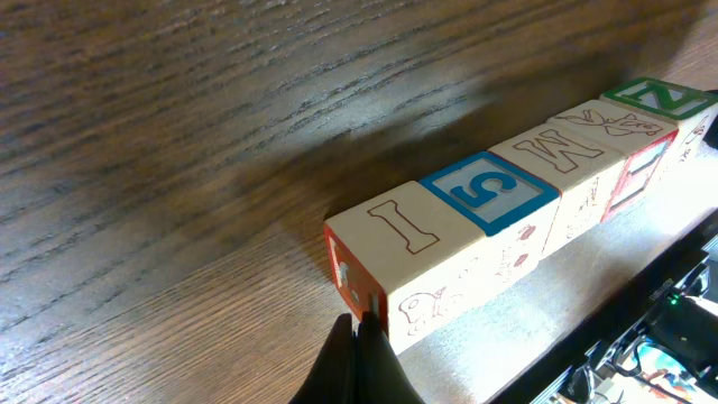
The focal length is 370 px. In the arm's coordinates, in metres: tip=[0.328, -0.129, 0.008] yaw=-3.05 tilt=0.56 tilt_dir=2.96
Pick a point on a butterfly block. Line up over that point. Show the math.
Butterfly block: pixel (626, 130)
Going straight down, the gripper lands at: (325, 287)
Gap right in the picture ≈ 0.107 m
Gap up in the picture ≈ 0.033 m
Picture right, in the arm's axes = (cos(yaw), sin(yaw)) = (cos(-3.05), sin(-3.05)) = (-0.996, -0.091)
Picture up, in the arm's axes = (-sin(yaw), cos(yaw)) = (0.091, -0.996)
Move = gap right × picture right + gap up × picture up = 0.107 × (-0.996, -0.091) + 0.033 × (0.091, -0.996) = (-0.104, -0.043) m
Target = tip + move = (0.328, -0.129) + (-0.104, -0.043) = (0.224, -0.172) m
Distance to move = √((-0.104)² + (-0.043)²) = 0.113 m
Already lined up (within 0.02 m)? 0.113 ≥ 0.02, so no
